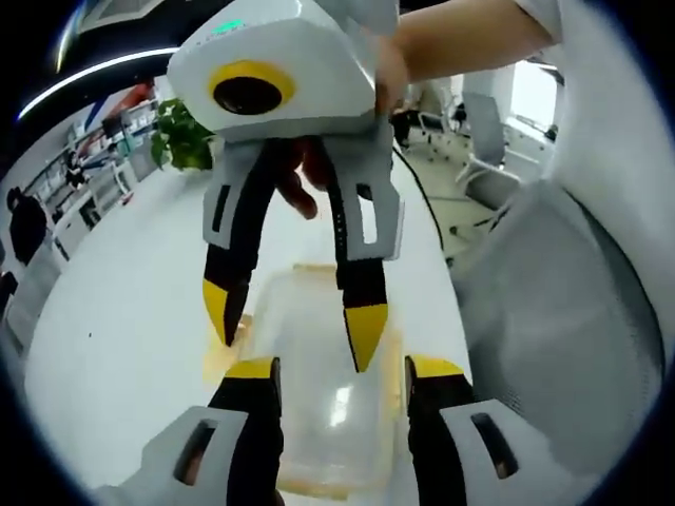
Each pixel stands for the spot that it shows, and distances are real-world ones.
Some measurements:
Going straight from pixel (459,219) to pixel (347,109) covers 170 centimetres.
Out of pixel (502,341) and pixel (347,109), the one further from the camera is pixel (502,341).
The distance from the camera to pixel (459,219) is 151 centimetres.
The vector from pixel (193,236) to pixel (413,224) has a length of 40 centimetres.
